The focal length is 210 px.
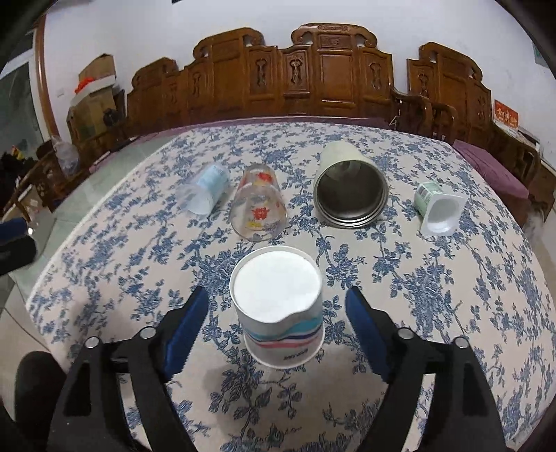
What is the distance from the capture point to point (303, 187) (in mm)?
337

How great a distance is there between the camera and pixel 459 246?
0.22 metres

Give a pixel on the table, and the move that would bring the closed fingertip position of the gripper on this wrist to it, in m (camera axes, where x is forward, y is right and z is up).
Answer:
[451, 296], offset (0.043, 0.194, -0.032)

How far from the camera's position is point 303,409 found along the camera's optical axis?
124 millimetres

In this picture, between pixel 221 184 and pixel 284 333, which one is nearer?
pixel 284 333

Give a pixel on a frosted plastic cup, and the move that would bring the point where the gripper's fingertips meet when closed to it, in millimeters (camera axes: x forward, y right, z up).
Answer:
[205, 193], offset (154, -100, 93)

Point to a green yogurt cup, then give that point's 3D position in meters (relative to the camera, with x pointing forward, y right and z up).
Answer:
(438, 208), at (0.217, 0.208, 0.033)

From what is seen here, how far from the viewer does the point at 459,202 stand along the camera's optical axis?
201 mm

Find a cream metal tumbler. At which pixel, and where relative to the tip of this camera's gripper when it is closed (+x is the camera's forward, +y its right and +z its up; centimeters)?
[349,184], offset (13.1, 9.2, 10.1)

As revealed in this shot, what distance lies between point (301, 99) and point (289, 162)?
977 mm

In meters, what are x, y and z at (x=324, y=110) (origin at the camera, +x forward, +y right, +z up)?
(1.111, 0.284, 0.747)

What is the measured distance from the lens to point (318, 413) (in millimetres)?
120

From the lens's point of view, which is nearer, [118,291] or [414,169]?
[118,291]

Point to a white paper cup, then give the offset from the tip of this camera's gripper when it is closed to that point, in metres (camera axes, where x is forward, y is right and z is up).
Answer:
[281,309], offset (-0.024, 0.001, -0.002)

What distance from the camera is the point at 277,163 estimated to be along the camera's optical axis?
41.2cm

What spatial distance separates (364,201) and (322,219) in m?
0.06

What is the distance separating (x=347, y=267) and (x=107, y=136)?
2.03m

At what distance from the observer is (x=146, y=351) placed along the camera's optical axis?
6.1 centimetres

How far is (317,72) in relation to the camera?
1000 millimetres

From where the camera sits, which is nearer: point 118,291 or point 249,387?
point 249,387

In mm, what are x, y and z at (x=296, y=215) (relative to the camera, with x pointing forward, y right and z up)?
(292, 27, 26)

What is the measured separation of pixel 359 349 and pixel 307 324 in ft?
0.27

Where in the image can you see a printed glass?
(259,208)
